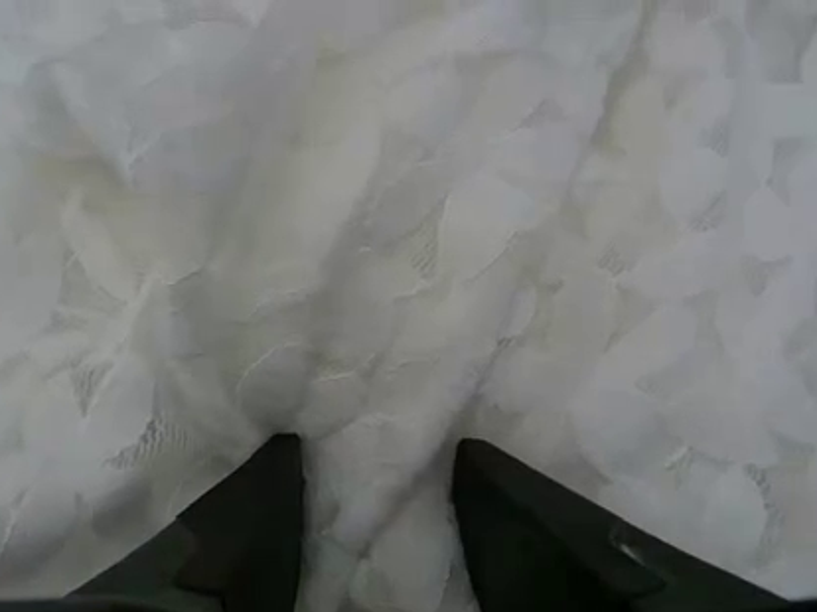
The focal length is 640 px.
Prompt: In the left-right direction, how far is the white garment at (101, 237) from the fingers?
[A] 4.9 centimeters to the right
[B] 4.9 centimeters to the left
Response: B

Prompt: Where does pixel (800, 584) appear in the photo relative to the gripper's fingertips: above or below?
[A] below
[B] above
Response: A

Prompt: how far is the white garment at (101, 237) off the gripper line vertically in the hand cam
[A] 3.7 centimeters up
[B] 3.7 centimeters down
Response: A

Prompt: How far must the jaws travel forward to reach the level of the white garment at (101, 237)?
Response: 1.9 centimeters.

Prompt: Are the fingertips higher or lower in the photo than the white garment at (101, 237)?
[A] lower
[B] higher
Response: A

